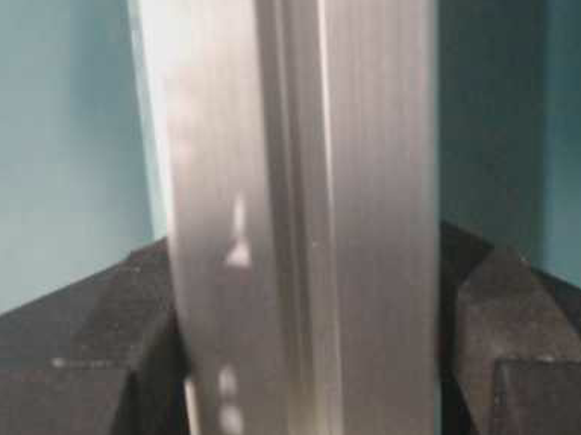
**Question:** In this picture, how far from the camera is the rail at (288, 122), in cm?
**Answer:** 11.2

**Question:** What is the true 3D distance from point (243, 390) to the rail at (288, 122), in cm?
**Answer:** 3.3

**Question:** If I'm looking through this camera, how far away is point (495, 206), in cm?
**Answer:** 18.7

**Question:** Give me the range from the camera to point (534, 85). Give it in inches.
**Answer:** 7.0

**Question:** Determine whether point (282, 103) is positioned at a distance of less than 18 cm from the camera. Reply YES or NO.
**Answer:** YES

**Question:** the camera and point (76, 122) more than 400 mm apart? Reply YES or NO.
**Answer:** NO

